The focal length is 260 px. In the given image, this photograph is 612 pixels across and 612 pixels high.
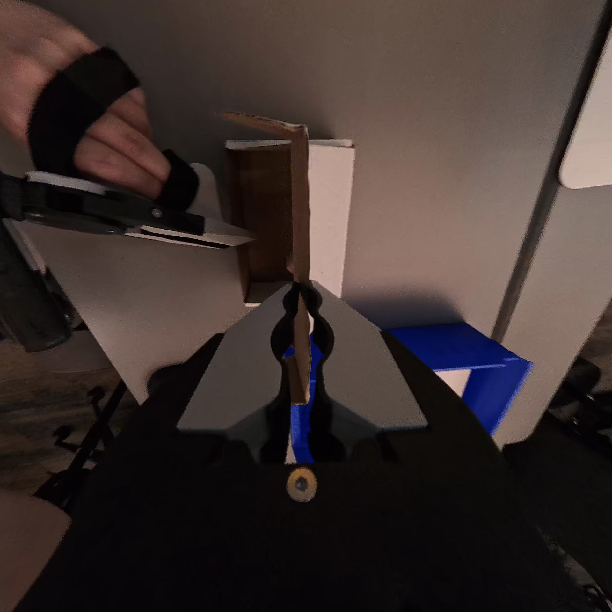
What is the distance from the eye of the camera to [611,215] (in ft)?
1.073

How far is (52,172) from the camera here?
5.79 inches

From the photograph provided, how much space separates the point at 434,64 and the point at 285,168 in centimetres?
16.2

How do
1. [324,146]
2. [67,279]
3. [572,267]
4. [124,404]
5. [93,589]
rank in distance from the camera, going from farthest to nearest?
[124,404]
[572,267]
[67,279]
[324,146]
[93,589]

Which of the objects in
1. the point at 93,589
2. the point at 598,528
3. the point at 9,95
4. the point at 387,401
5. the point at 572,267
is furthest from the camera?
the point at 598,528

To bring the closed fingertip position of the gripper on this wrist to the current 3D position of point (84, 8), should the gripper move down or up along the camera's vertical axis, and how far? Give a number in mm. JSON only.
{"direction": "up", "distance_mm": 217}

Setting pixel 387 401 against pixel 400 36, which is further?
pixel 400 36

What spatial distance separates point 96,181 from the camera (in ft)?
0.517

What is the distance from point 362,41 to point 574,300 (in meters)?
0.458

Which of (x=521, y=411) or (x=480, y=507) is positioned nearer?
(x=480, y=507)

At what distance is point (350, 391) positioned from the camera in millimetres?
73

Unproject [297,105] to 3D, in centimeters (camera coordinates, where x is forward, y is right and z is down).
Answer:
(24.1, -0.8, -18.8)

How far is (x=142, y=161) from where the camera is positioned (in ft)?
0.535

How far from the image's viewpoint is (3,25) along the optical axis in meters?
0.133

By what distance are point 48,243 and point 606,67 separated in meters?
0.589

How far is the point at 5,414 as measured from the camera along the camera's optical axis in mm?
1333

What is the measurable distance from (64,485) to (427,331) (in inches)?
36.66

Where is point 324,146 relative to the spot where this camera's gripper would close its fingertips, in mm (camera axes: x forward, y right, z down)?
(68, 17, -124)

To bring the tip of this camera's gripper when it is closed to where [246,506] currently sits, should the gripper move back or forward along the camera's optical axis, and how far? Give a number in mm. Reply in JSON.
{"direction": "back", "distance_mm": 106}

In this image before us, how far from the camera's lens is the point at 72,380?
4.141ft

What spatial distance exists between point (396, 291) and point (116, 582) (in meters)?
0.359

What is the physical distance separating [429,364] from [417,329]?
0.086 m

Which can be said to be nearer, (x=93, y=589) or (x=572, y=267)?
(x=93, y=589)

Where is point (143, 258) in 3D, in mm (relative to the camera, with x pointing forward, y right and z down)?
(300, -190, -55)

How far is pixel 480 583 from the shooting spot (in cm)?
3.9

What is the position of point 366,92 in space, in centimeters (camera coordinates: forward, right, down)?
(24.1, 5.6, -20.0)

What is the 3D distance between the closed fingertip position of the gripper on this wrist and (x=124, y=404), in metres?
1.682
